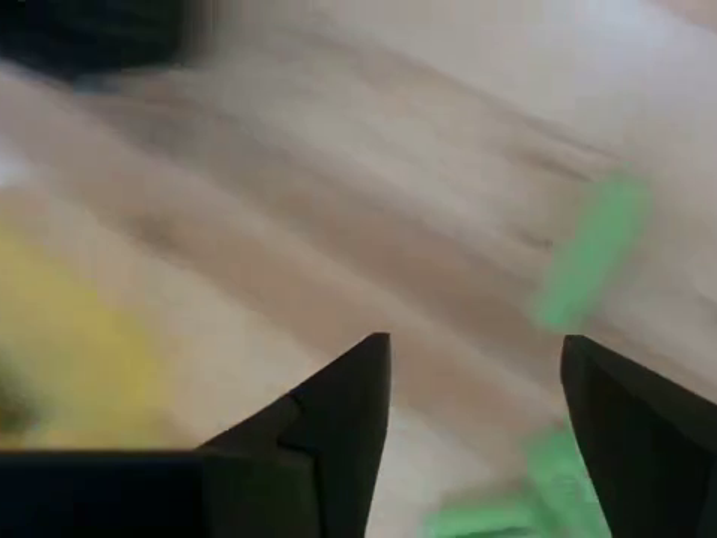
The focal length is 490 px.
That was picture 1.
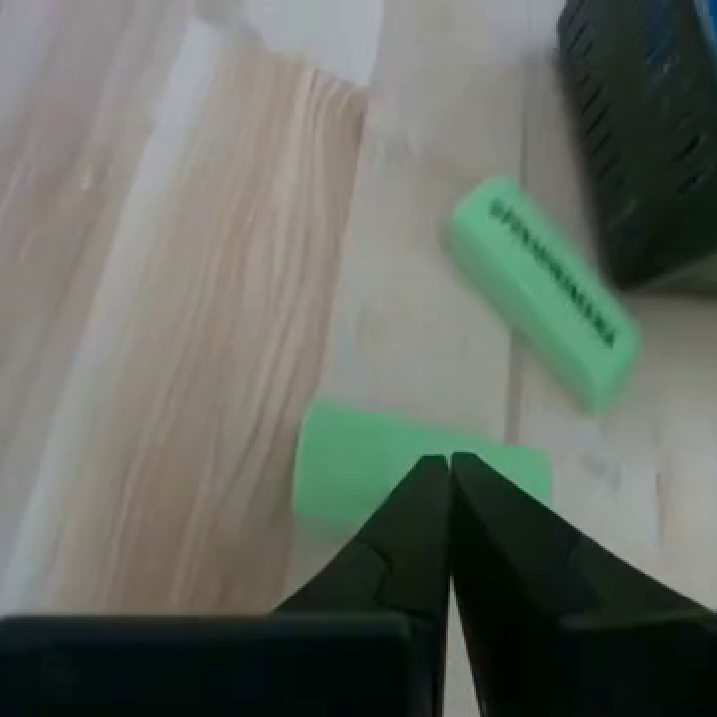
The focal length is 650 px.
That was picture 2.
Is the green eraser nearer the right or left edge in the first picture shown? right
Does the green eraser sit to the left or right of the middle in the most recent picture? right
